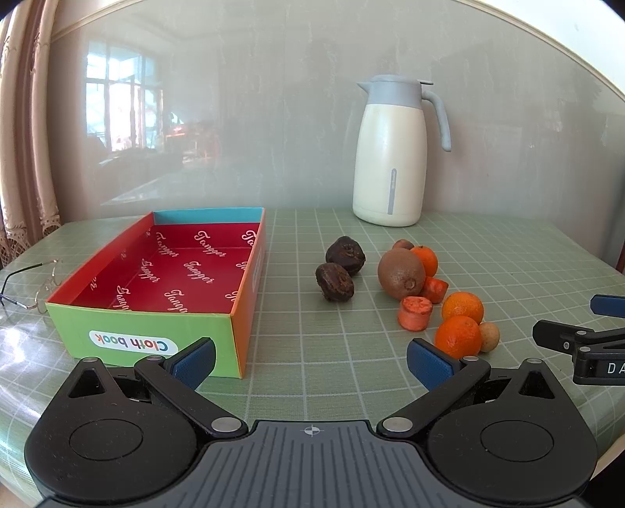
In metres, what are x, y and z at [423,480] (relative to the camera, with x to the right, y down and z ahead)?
(0.021, 0.040, 0.042)

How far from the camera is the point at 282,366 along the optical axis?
20.7 cm

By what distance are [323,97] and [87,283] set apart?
50.6cm

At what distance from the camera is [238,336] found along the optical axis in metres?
0.183

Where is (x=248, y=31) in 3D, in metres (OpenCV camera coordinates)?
(-0.126, -0.473, 0.423)

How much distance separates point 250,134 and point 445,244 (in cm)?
41.4

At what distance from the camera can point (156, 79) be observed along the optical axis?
45.0 cm

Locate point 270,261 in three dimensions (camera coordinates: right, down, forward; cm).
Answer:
(-5.3, -1.2, 36.2)

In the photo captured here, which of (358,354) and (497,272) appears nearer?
(358,354)

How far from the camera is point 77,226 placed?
1.607 feet

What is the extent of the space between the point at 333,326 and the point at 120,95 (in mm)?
650

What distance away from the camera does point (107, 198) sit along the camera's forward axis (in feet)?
1.820

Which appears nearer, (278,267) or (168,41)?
(278,267)

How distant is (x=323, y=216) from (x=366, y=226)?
0.087 metres

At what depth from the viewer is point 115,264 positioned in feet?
0.886

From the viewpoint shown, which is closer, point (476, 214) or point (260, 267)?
point (260, 267)

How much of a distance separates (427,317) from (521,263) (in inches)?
10.64

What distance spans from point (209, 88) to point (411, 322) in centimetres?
55.3

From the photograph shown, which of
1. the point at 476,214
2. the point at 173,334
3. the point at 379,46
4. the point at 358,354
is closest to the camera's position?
the point at 173,334

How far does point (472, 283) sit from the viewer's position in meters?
0.320

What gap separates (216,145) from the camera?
0.529m

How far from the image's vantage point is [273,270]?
0.342m

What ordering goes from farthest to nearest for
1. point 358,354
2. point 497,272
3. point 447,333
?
point 497,272, point 358,354, point 447,333
